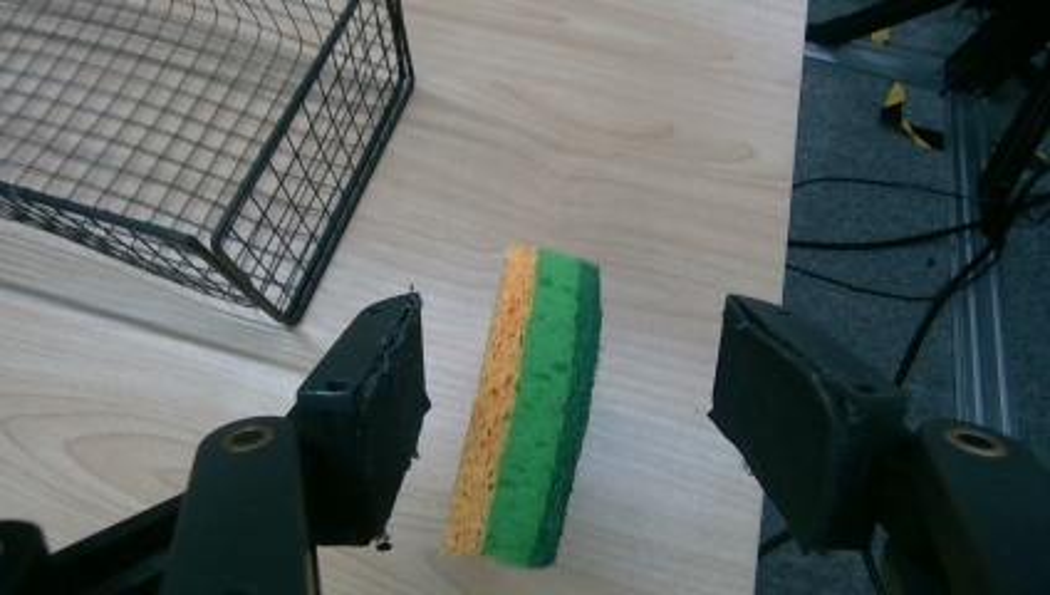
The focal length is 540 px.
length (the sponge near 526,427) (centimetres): 7.3
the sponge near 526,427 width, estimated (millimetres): 25
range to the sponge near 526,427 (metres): 0.119
